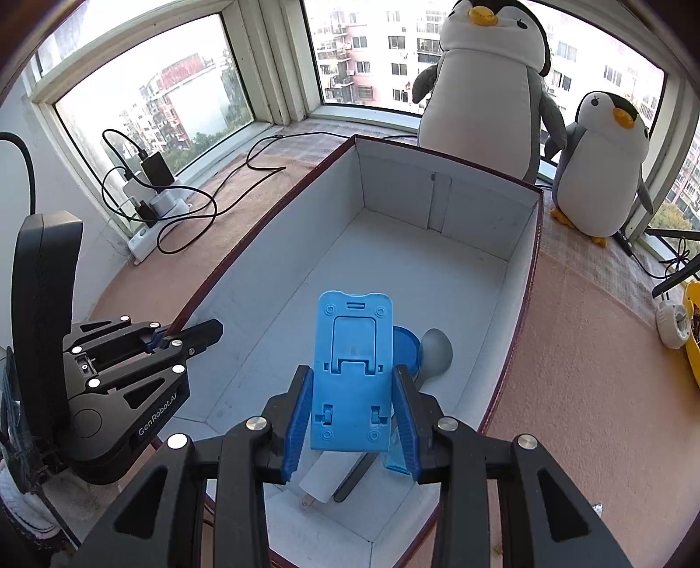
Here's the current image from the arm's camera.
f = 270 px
distance camera to the blue phone stand near <351, 372>: 0.12 m
spatial distance the blue phone stand near <351, 372> to the open box near <446, 192>: 0.21 m
pixel <234, 231> to pixel <543, 276> dist: 0.39 m
camera range to the open box near <446, 192>: 0.24 m
pixel <311, 155> minus pixel <234, 231> depth: 0.08 m
nearer item, pixel <401, 277> vs pixel <234, 383>: pixel <234, 383>
line length pixel <234, 383> to pixel <401, 277>: 0.19 m
